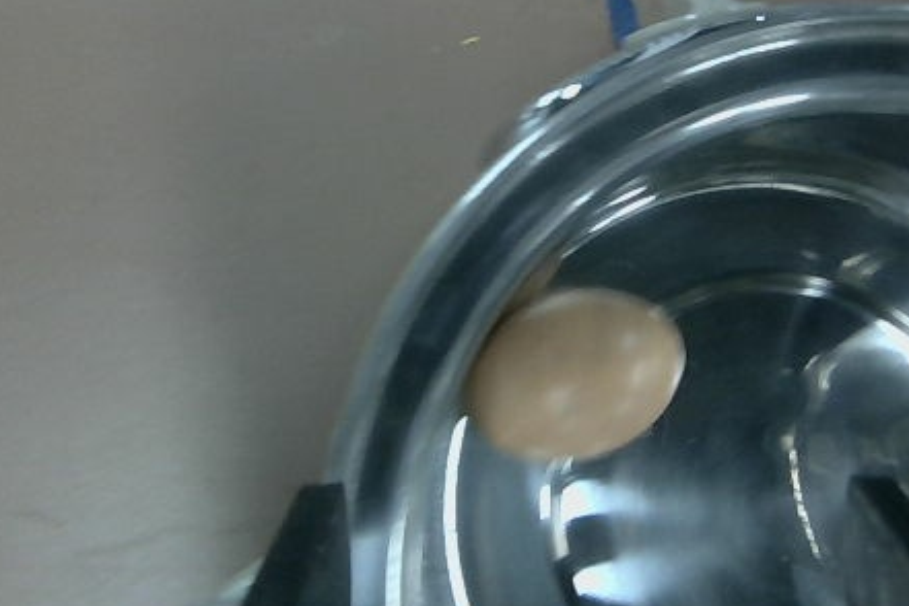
> how far till the fingertips are even with the tan oval egg
6.4 centimeters
> In the end effector frame, what up/down move lines me up with the tan oval egg?
up by 0.5 centimeters
